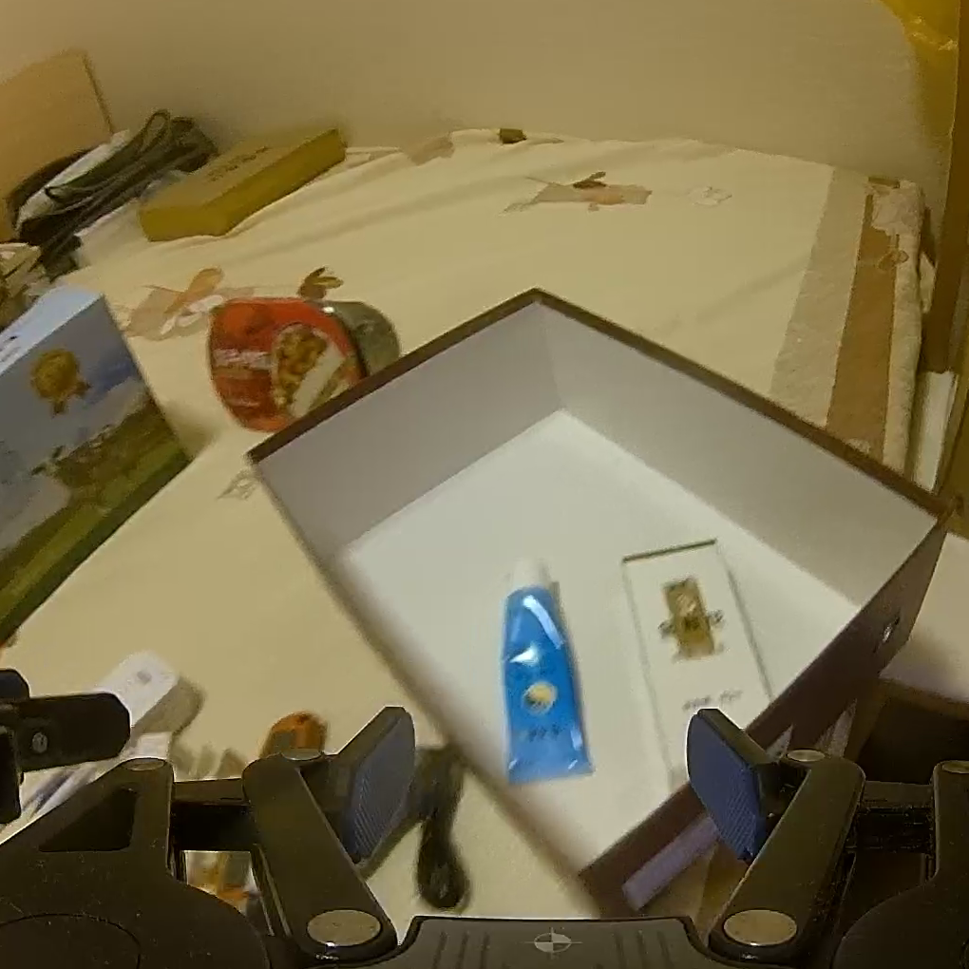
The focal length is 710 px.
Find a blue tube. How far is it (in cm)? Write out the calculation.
Location: (544, 729)
Opposite edges: (502, 676), (571, 664)
Apparent size = sqrt((571 - 502)^2 + (676 - 664)^2) = 70 px
Actual size: about 4.1 cm
Distance = focal length * actual size / apparent size = 710 * 4.1 / 70 = 41.6 cm
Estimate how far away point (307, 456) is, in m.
0.466
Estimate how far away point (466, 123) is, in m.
1.143
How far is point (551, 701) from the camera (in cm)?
40.6
